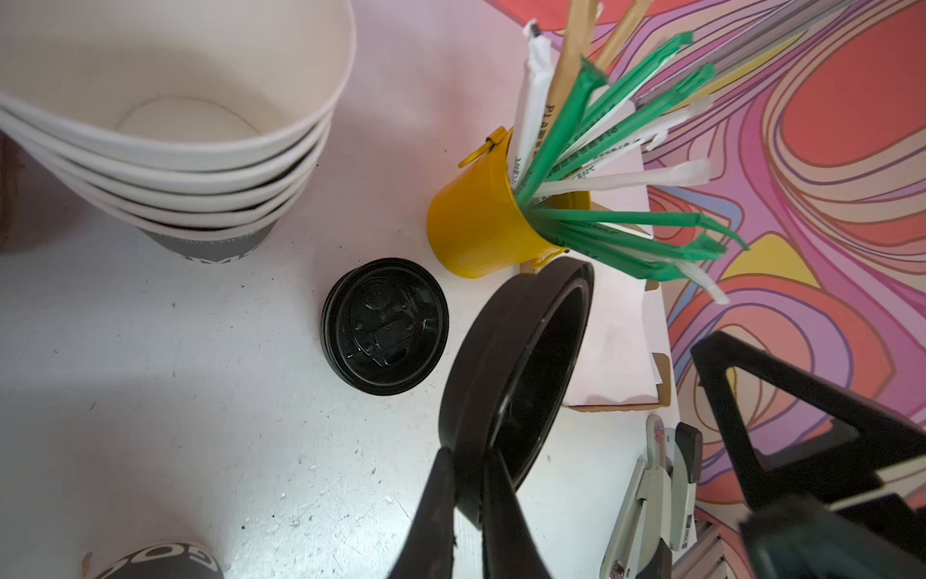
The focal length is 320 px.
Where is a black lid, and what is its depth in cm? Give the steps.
Pixel: (384, 314)
Edge pixels: (321, 326), (448, 326)
Span in the image = 448 - 321 = 127 px
Actual span ≈ 9.1 cm
Distance from the camera = focal length · actual span / span in the image = 320 · 9.1 / 127 = 22.9 cm
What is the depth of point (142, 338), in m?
0.186
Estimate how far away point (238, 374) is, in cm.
20.9
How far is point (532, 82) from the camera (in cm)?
15.0
